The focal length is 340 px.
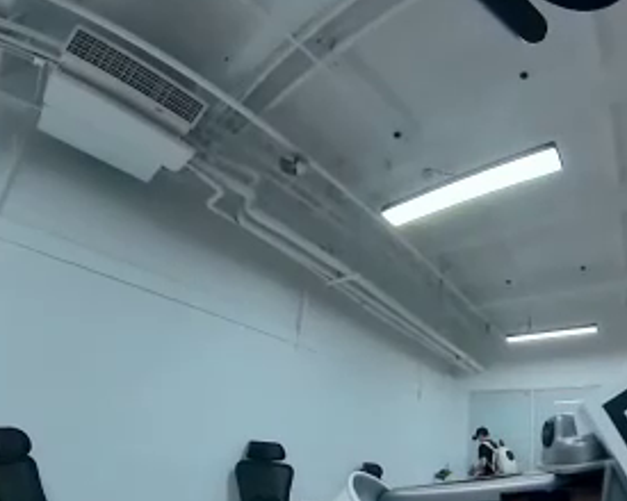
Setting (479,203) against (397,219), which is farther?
(479,203)

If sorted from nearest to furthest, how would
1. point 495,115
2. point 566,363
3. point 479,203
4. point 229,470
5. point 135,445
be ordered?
point 135,445
point 229,470
point 495,115
point 479,203
point 566,363

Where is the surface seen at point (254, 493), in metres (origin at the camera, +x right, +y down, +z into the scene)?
(-0.476, 1.753, 2.081)

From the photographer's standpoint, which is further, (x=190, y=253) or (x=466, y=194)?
(x=190, y=253)

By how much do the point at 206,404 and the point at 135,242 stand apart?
1315 mm

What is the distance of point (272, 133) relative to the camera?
2204mm

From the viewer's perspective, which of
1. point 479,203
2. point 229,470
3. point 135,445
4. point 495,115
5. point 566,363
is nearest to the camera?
point 135,445

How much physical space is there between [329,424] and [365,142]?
265.5 cm

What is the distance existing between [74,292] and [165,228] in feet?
2.799

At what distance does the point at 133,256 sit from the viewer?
2415 mm

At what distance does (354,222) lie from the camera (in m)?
3.506

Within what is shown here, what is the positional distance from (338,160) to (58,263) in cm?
237.8

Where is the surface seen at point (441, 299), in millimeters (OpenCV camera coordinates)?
(1855, 648, 4812)

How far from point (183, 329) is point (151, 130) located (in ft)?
4.504

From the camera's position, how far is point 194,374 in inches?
94.07

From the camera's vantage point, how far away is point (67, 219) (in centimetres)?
215.7

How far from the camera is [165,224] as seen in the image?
2682mm

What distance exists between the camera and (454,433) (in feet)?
15.949

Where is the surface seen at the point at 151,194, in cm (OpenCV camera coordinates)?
(-124.6, -48.0, 267.8)

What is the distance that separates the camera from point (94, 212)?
2308 millimetres

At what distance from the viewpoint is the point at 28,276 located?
1.859 m

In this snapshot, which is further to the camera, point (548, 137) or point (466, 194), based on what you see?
point (548, 137)

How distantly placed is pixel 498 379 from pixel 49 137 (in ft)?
20.694
